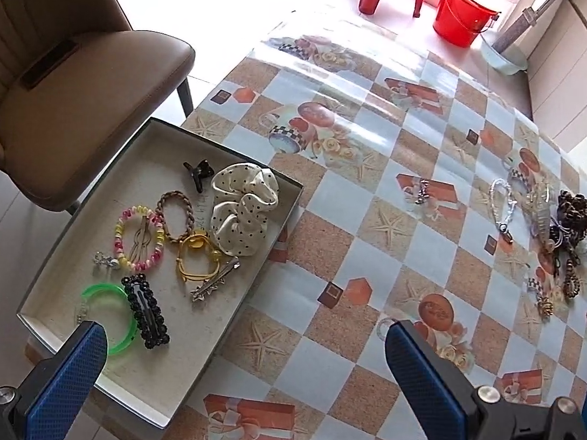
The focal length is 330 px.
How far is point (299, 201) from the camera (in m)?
0.39
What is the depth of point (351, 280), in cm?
35.4
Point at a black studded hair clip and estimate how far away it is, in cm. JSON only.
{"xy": [141, 299], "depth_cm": 33.0}
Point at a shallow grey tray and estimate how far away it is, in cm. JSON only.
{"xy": [147, 381], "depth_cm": 31.3}
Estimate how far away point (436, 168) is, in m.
0.40
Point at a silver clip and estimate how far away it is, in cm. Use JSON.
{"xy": [198, 294], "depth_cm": 33.8}
